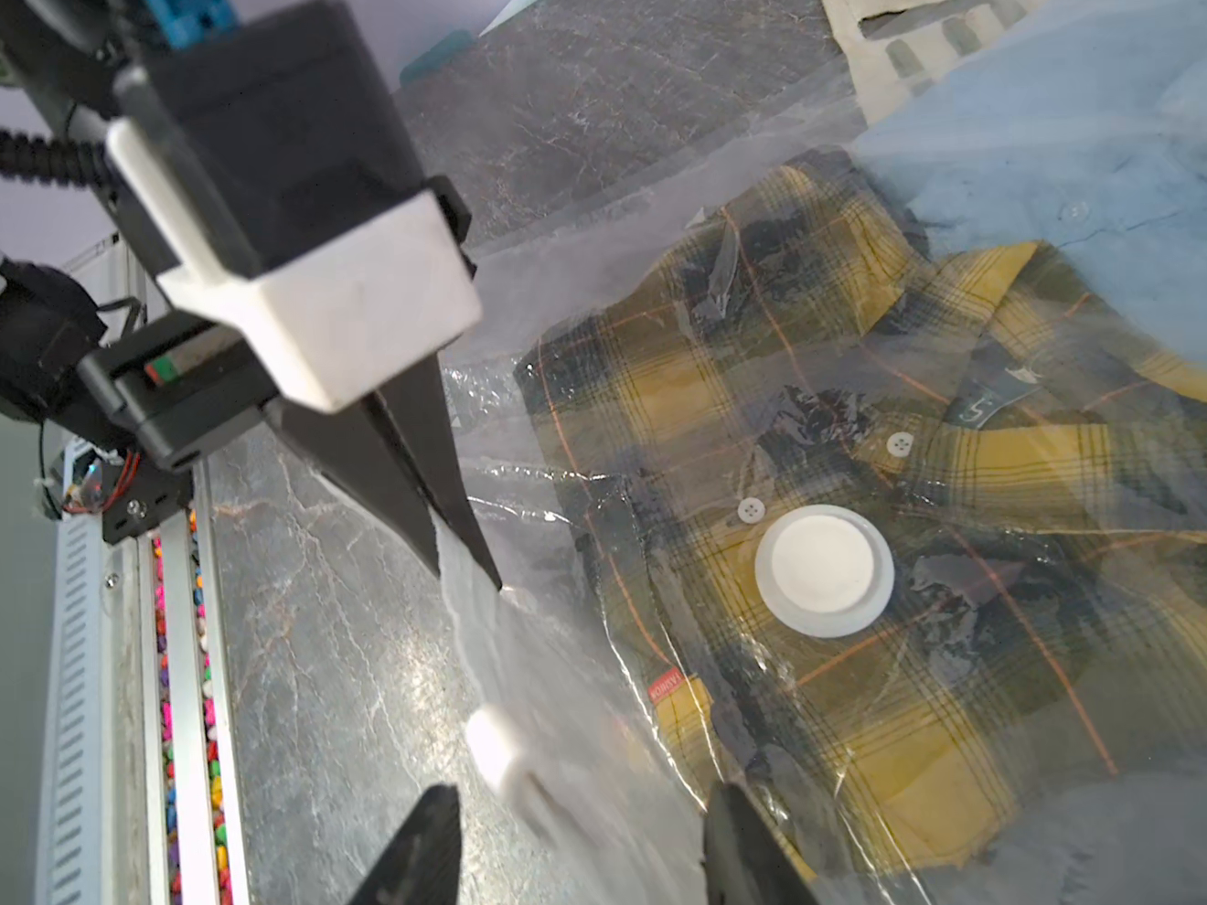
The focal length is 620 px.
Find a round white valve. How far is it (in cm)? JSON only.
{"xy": [822, 572], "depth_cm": 26.7}
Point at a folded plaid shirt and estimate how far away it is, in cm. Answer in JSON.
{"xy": [1023, 472], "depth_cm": 25.1}
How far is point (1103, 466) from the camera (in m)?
0.241
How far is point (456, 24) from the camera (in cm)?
69.9
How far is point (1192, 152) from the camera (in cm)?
28.2
